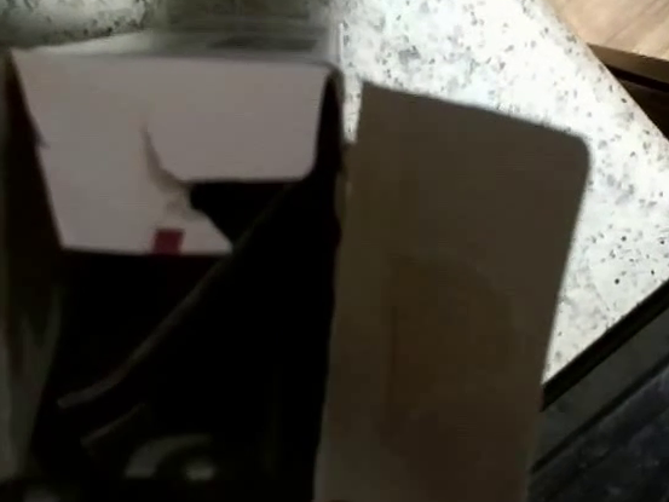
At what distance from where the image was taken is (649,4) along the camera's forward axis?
1247 mm

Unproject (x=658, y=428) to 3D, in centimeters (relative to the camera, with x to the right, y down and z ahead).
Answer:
(14.9, 8.2, 40.4)

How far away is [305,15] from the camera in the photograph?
398 millimetres

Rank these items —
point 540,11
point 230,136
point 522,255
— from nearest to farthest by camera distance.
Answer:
point 522,255
point 230,136
point 540,11

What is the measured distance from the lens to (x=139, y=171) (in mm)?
137

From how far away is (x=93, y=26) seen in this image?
1.311 feet

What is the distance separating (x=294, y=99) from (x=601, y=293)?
328 millimetres

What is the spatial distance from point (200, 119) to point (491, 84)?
290 millimetres

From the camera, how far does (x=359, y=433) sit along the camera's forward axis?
5.96 inches

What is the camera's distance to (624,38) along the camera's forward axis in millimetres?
1262

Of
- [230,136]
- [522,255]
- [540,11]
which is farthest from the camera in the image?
[540,11]

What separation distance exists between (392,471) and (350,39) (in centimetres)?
28.7

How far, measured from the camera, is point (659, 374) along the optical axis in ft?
1.295

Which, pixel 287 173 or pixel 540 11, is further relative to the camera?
pixel 540 11

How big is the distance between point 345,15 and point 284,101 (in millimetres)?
272

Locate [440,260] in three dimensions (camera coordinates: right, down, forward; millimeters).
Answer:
(16, 1, 130)

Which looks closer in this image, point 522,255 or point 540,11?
point 522,255

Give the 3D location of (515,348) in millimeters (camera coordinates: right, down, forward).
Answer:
(25, 13, 121)

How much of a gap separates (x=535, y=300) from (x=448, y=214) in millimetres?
19

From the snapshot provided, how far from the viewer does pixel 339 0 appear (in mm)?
396

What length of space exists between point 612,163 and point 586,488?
6.00 inches

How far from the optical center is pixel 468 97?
0.408 meters
